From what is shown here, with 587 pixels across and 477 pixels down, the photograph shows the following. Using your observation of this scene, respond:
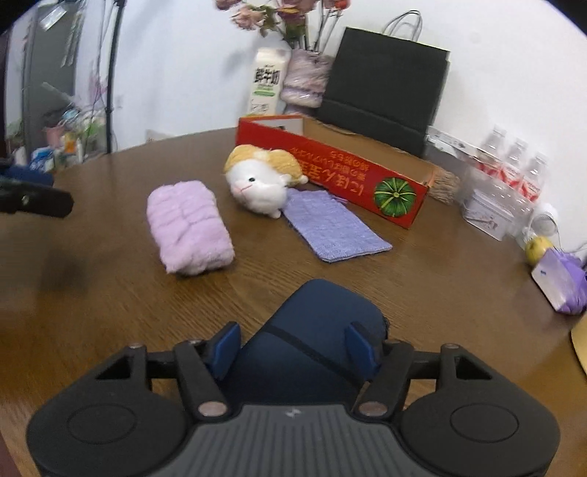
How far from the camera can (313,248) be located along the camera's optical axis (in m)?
0.265

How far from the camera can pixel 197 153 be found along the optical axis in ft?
1.438

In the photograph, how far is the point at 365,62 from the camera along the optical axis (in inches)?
17.92

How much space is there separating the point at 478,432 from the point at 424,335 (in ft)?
0.608

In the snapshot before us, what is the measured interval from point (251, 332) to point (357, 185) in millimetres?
270

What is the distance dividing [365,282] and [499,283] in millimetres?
234

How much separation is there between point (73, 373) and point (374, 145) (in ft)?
1.972

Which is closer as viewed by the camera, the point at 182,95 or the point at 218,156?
the point at 218,156

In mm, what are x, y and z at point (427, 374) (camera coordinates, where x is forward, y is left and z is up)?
(84, -48, -39)

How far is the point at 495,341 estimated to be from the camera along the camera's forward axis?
0.715 ft

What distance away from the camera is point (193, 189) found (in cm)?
21.9

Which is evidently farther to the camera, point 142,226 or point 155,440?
point 142,226

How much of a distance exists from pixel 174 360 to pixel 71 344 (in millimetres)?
121

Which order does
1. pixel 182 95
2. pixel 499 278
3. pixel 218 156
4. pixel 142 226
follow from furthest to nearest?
pixel 182 95 > pixel 218 156 > pixel 499 278 > pixel 142 226

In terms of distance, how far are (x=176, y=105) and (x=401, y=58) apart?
0.926 m

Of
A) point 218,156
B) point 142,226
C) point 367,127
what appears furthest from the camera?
point 367,127

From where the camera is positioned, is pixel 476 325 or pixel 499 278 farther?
pixel 499 278

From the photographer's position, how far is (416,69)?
0.402 metres

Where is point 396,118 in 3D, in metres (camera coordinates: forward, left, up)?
(0.480, -0.211, 0.303)

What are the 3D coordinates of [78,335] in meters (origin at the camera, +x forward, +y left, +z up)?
(0.139, 0.149, -0.049)

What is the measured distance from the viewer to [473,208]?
17.83 inches

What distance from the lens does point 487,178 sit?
47.3 cm

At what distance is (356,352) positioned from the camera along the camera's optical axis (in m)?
0.115
